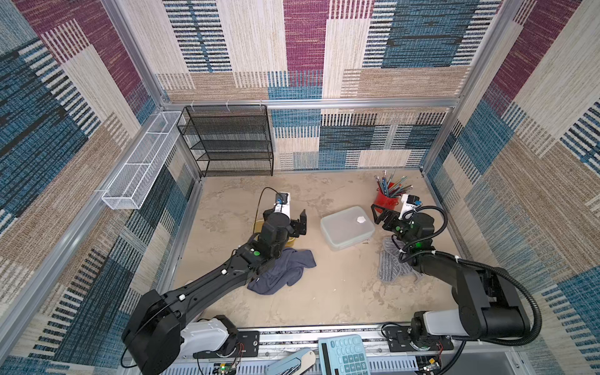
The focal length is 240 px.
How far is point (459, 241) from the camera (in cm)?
102.0
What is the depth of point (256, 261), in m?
0.57
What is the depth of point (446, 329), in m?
0.57
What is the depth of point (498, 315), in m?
0.44
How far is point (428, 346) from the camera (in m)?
0.69
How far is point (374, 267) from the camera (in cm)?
90.9
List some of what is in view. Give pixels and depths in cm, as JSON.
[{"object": "teal calculator", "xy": [337, 352], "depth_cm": 71.5}, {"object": "black mesh shelf rack", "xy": [220, 140], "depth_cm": 111.3}]
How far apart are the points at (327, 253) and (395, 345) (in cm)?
36.7
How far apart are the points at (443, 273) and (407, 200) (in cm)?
28.6
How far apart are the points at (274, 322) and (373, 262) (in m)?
0.42
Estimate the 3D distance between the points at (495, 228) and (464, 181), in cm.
23.1
